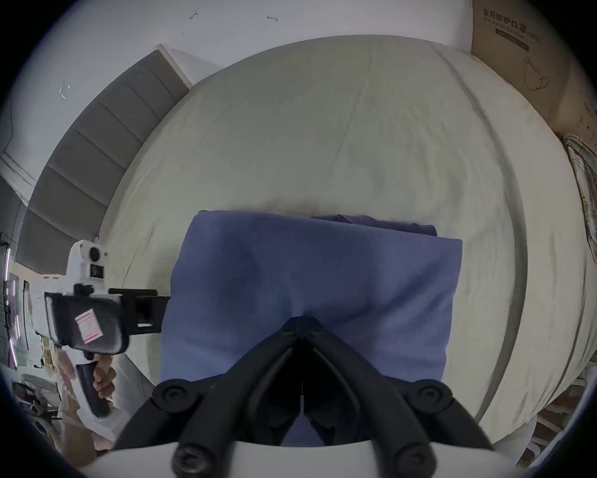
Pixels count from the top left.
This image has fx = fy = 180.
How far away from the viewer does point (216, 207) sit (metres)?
roughly 0.206 m
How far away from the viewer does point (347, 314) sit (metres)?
roughly 0.117 m
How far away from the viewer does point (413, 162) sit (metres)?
roughly 0.153 m
